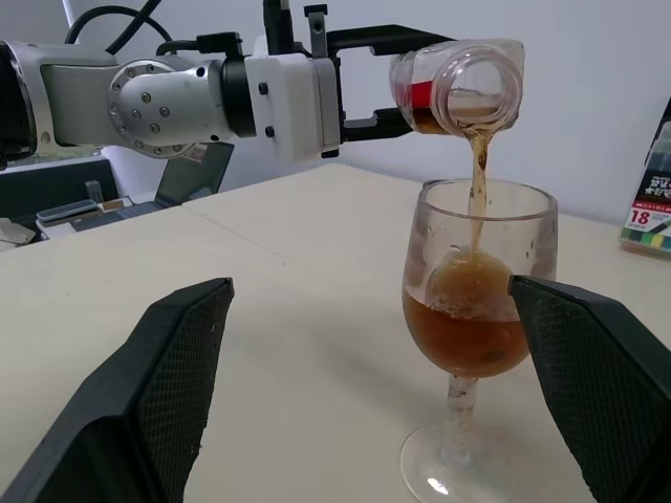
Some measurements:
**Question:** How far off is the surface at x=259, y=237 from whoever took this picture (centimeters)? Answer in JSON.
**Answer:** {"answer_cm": 59.4}

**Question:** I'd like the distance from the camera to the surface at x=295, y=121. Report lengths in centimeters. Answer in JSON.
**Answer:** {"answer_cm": 17.7}

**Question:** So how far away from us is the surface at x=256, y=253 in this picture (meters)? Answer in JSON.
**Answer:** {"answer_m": 0.544}

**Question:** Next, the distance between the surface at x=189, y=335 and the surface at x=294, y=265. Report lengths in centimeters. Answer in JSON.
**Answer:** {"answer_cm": 43.2}

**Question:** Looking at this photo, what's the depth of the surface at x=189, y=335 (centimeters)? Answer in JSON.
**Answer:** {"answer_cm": 7.5}

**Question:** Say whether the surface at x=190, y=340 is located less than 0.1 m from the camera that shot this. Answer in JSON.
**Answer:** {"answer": true}

